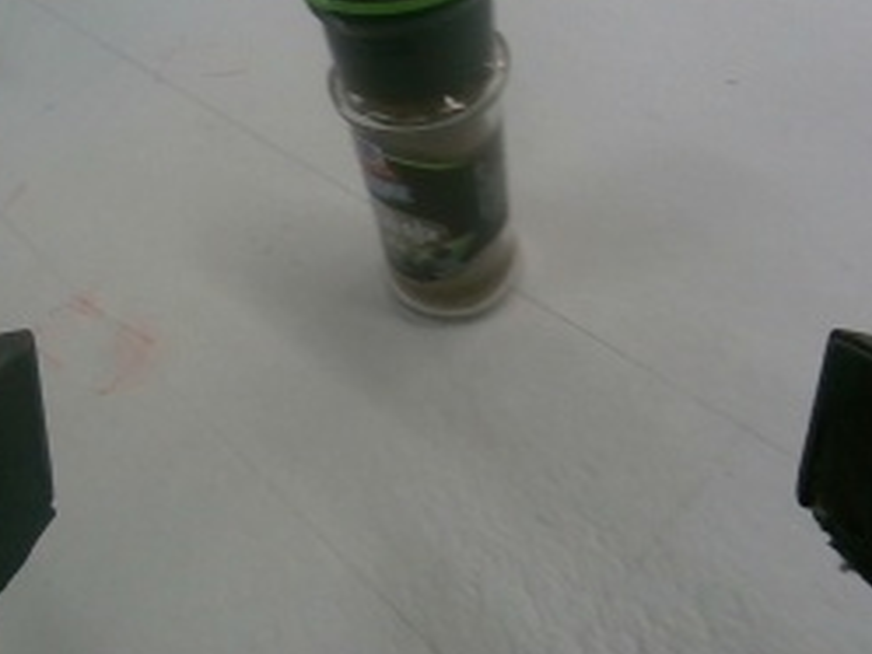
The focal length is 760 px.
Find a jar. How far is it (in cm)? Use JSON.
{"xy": [418, 117], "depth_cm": 16.9}
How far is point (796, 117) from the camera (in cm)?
25.0
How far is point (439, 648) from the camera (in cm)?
17.6
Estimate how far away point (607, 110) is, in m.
0.270
